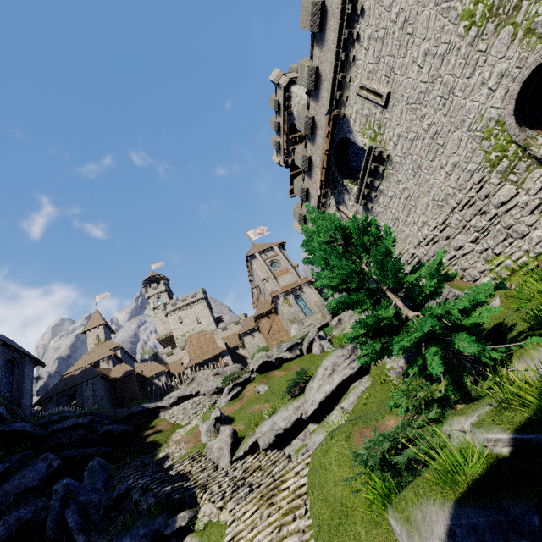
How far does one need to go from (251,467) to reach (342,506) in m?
8.43

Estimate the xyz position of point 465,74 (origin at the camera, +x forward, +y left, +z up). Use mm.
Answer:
(10883, -7805, 7873)

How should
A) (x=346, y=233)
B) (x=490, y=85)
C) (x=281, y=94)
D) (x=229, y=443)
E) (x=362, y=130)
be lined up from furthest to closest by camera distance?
(x=281, y=94) → (x=362, y=130) → (x=229, y=443) → (x=490, y=85) → (x=346, y=233)

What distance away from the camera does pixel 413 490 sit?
14.0 feet

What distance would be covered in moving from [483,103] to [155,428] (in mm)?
32742

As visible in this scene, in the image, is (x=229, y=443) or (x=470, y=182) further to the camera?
(x=229, y=443)

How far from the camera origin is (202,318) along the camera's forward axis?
66.9 m

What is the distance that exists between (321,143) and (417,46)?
874cm

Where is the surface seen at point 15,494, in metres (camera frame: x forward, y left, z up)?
(16.89, 15.91, -13.91)

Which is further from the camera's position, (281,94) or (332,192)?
(281,94)

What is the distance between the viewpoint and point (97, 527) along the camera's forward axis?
1429 centimetres

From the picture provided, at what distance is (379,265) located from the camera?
7422 mm

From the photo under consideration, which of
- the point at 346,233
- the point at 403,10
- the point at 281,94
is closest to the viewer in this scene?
the point at 346,233

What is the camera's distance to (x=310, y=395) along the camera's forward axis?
1279 centimetres

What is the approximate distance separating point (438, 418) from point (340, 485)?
2.97 m

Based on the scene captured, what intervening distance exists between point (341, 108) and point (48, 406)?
4136 centimetres

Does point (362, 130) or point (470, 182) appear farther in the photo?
point (362, 130)

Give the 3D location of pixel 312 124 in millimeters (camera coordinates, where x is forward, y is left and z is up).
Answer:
(20156, -3055, 10865)

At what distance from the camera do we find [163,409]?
27.8 m

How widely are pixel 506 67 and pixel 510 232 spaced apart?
6.02 m

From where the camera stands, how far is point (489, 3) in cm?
945

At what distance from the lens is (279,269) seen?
42.3 m

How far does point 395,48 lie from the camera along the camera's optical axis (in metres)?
13.0
